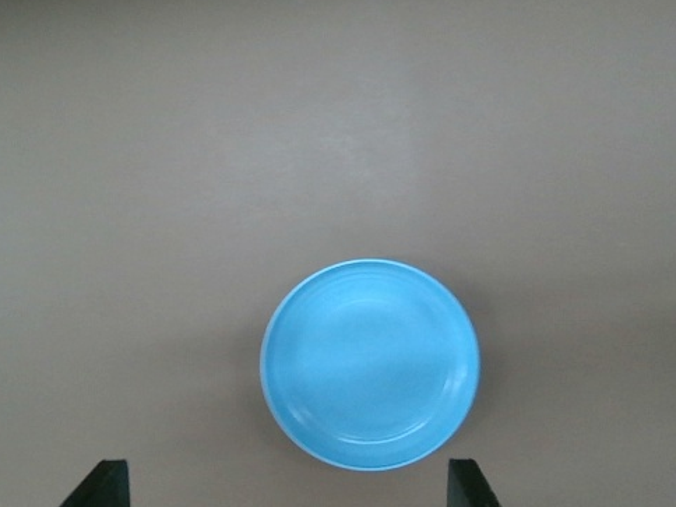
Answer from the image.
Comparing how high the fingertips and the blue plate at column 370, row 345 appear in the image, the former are lower.
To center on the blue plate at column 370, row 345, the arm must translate right.
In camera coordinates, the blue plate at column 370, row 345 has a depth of 20 inches.
